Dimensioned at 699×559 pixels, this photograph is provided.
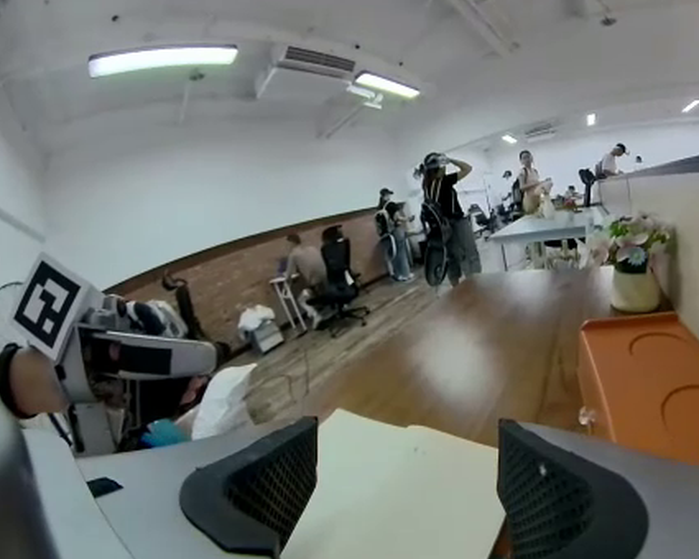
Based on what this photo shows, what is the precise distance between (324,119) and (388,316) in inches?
134.76

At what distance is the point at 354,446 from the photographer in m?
0.277

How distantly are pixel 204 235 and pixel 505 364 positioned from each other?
137.21 inches

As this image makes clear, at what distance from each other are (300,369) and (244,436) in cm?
236.0

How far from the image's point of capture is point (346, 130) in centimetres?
424.1

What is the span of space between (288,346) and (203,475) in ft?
10.181

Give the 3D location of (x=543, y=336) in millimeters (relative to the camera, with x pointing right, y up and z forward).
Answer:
(340, -98, 346)

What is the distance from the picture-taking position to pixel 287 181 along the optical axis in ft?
11.986

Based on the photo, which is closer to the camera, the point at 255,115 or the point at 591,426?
the point at 591,426

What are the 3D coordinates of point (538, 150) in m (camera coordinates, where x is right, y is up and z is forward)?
(3.326, 2.484, 3.467)

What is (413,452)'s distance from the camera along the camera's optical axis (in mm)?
226

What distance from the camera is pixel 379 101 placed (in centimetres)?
324.8

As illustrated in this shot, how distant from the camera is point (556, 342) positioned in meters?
0.315

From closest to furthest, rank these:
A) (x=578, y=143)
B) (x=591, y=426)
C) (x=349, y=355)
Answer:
1. (x=591, y=426)
2. (x=349, y=355)
3. (x=578, y=143)

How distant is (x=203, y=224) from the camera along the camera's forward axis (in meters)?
3.027

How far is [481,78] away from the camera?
3.207 metres

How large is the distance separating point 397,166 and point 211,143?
340.7 cm

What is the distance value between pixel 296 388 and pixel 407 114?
515.3cm

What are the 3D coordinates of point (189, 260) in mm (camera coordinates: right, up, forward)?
(-1987, 253, 2934)

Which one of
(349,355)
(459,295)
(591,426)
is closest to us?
(591,426)

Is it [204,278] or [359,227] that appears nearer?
[204,278]

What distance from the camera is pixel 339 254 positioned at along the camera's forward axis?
2.721 m
